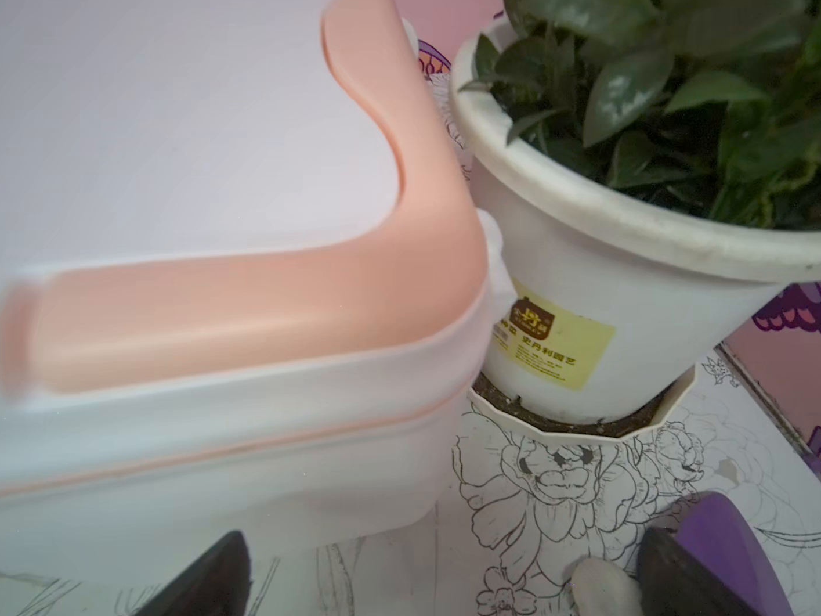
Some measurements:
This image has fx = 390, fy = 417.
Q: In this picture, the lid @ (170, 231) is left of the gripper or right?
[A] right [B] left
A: [B] left
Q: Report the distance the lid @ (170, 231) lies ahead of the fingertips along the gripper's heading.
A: 0.8 centimeters
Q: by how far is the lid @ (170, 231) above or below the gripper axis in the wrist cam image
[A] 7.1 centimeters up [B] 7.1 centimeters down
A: [A] 7.1 centimeters up
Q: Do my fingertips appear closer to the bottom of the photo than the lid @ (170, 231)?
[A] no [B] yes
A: [B] yes
